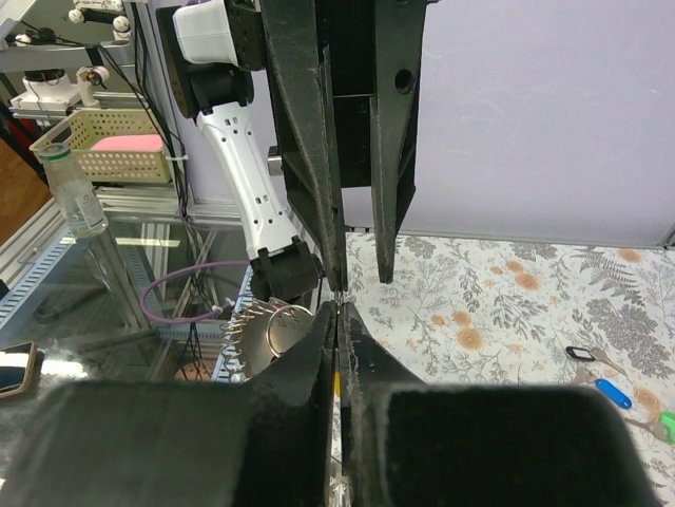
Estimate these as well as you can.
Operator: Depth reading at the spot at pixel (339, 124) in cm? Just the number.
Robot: 20.0
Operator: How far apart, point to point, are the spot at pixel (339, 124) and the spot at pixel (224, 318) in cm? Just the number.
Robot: 50.3
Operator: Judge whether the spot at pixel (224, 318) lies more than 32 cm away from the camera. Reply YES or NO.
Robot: YES
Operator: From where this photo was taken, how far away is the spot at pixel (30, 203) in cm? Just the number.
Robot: 194.0
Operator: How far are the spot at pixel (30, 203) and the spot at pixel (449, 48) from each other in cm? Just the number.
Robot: 209.7
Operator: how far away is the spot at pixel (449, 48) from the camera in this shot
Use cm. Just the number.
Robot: 64.9
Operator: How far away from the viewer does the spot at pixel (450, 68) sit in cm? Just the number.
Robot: 66.8
